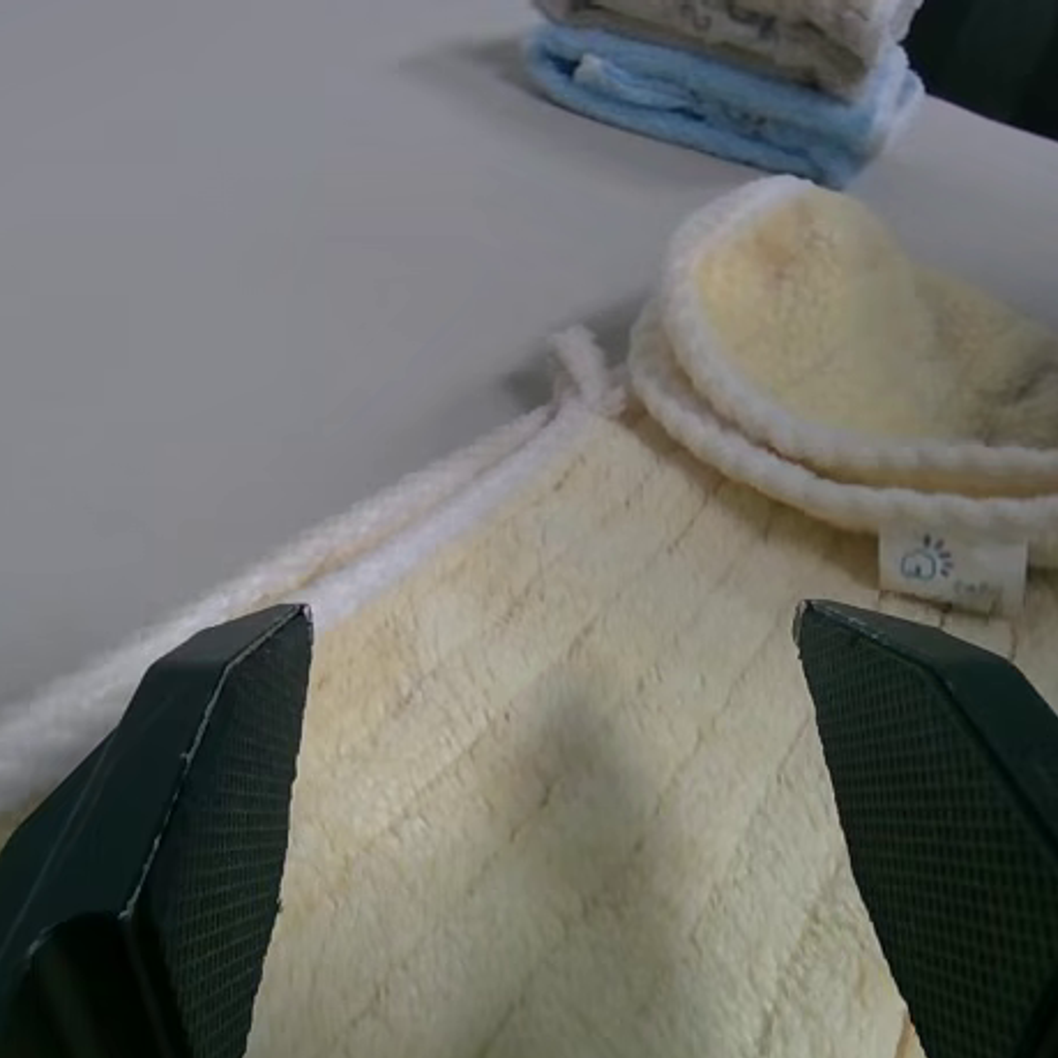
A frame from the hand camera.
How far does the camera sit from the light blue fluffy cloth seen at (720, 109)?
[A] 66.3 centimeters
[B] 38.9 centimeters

[B]

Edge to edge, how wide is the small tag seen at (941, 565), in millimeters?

14 millimeters.

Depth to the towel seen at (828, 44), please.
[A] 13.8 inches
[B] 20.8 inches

[A]

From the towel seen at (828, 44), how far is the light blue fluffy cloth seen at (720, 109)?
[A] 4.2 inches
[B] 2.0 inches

[B]

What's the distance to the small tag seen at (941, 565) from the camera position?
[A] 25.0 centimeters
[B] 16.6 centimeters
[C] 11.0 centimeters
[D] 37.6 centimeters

[B]

